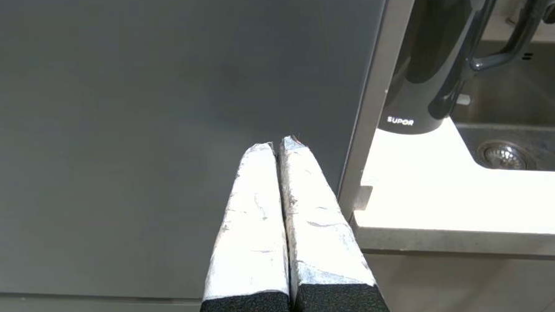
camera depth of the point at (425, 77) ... 50 cm
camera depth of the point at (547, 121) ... 97 cm
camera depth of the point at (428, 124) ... 55 cm
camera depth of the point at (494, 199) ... 50 cm
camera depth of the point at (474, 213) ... 48 cm
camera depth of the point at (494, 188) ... 51 cm
